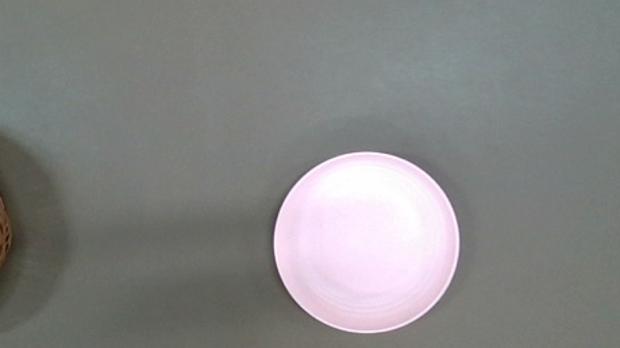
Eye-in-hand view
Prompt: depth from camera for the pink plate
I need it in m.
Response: It's 0.578 meters away.

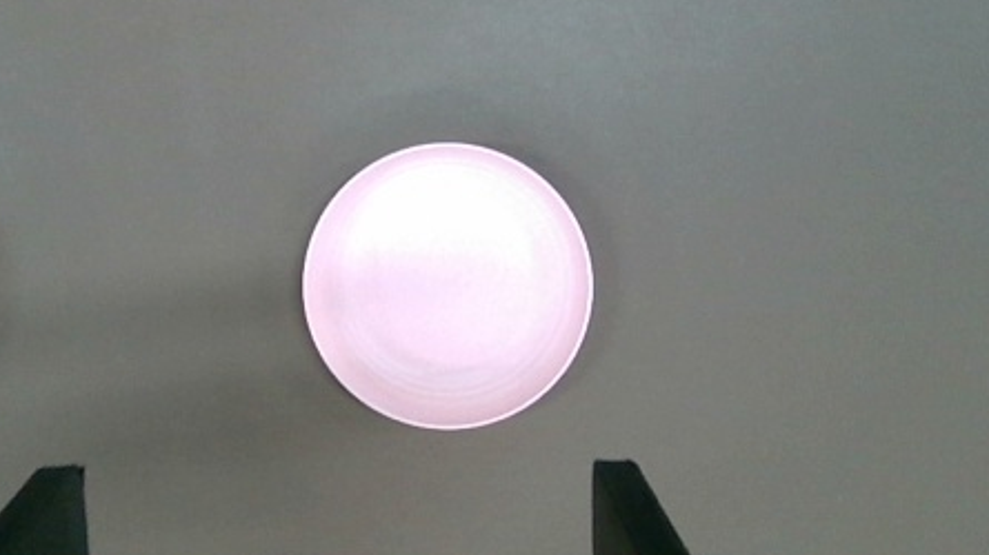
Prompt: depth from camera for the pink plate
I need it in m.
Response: It's 0.606 meters away.

